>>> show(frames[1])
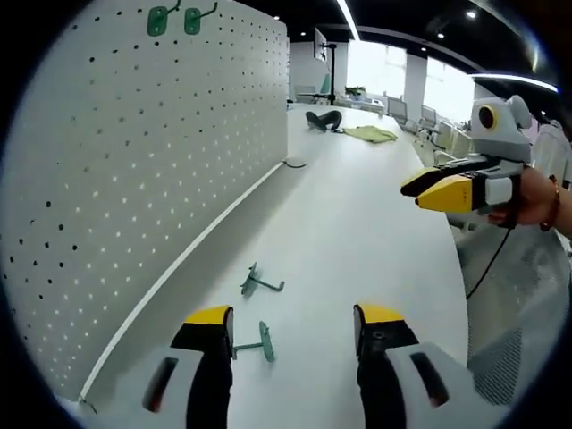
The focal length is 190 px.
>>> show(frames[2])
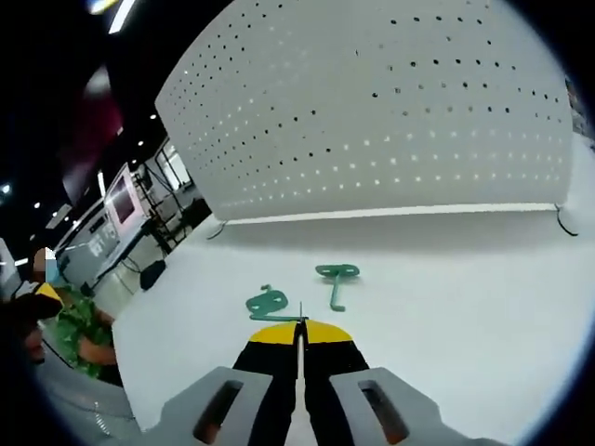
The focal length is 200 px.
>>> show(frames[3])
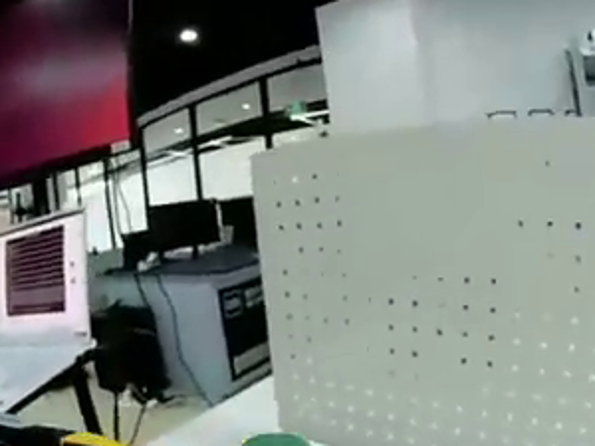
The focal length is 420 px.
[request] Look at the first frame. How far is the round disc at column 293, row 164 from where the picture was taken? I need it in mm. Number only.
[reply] 469
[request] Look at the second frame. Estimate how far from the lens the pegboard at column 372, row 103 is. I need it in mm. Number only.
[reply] 167
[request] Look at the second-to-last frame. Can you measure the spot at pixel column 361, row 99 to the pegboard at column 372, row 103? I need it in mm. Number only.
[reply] 13
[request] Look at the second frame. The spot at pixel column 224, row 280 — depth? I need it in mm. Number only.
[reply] 275
